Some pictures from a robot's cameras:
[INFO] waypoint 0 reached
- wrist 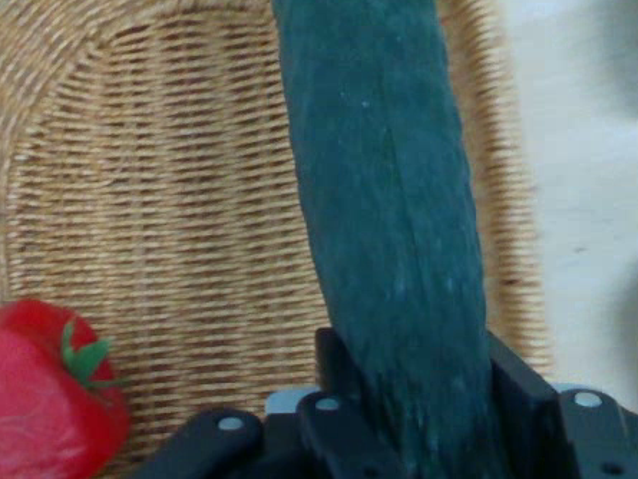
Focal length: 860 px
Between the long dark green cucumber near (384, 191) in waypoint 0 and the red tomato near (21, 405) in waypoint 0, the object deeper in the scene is the red tomato.
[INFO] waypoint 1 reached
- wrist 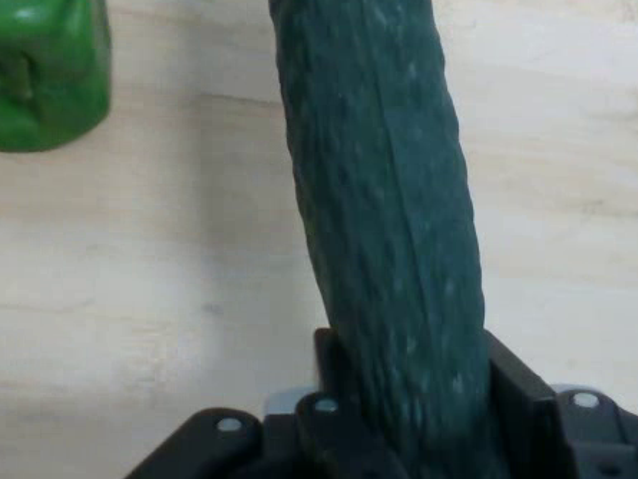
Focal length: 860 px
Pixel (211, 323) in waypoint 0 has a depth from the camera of 0.355 metres.
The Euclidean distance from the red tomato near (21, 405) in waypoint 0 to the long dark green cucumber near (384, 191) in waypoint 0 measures 0.192 metres.
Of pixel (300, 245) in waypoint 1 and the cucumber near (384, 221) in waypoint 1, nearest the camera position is the cucumber near (384, 221) in waypoint 1.
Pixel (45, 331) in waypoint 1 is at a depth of 0.229 metres.
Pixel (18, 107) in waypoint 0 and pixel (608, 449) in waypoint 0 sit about 0.326 metres from each other.
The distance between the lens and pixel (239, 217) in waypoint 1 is 0.255 metres.
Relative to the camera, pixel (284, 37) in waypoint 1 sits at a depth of 0.181 metres.
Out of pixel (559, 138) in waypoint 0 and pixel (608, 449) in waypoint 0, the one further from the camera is pixel (559, 138) in waypoint 0.
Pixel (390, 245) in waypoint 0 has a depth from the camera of 0.159 metres.
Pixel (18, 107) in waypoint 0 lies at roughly 0.383 metres from the camera.
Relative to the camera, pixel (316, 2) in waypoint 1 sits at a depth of 0.176 metres.
